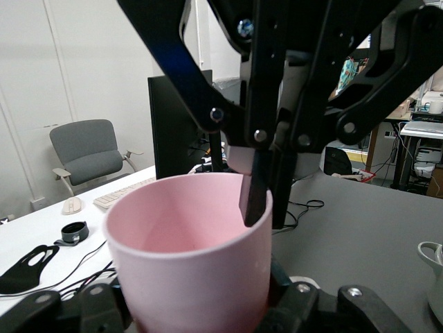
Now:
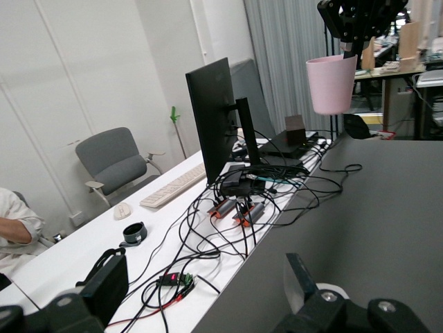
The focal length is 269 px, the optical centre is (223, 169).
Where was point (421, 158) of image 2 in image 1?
[382, 206]
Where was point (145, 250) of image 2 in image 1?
[79, 253]
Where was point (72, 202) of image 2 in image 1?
[36, 186]
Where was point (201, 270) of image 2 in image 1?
hidden
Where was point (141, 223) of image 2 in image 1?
[84, 223]
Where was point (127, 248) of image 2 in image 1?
[61, 247]
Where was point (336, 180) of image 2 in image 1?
[294, 214]
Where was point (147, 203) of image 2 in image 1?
[100, 202]
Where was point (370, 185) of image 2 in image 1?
[326, 225]
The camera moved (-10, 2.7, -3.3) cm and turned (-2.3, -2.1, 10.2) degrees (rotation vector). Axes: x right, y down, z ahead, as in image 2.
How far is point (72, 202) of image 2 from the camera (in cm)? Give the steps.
Same point in image 1: (36, 186)
Lens distortion: small
Without the rotation = (36, 186) rotated by (2.3, 2.1, -10.2) degrees = (56, 206)
Parallax in x = 56 − 72 = -16 px
Pixels from centre = 56 − 223 = -167 px
Depth = (focal length × move right − pixels from centre × move ahead) ÷ parallax = (269 × (-10) − (-167) × (-3.3)) ÷ (-16) = (-2690 − 551.1) ÷ (-16) = -3241.1 ÷ (-16) = 202.6 cm
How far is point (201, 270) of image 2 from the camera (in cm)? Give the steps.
Same point in image 1: hidden, so can't triangulate
Depth ≈ 69.6 cm
